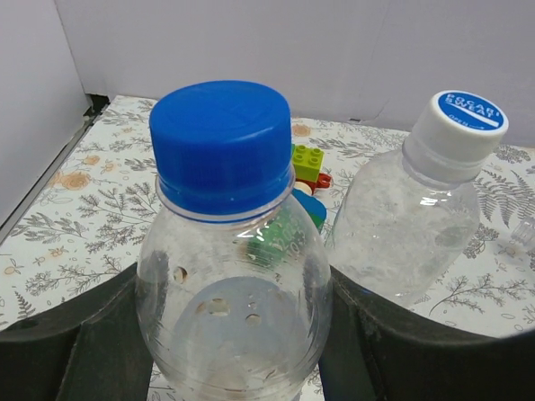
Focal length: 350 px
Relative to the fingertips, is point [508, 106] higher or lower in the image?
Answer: higher
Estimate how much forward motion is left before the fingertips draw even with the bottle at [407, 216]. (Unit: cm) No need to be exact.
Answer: around 2 cm
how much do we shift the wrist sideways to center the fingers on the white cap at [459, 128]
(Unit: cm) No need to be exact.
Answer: 8 cm right
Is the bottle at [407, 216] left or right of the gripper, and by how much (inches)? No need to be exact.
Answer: 3 in right
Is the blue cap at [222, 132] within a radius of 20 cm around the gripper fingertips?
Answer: yes
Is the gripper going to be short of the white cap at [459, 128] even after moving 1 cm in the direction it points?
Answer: yes
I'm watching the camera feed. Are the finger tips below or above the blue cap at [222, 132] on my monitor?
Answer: below
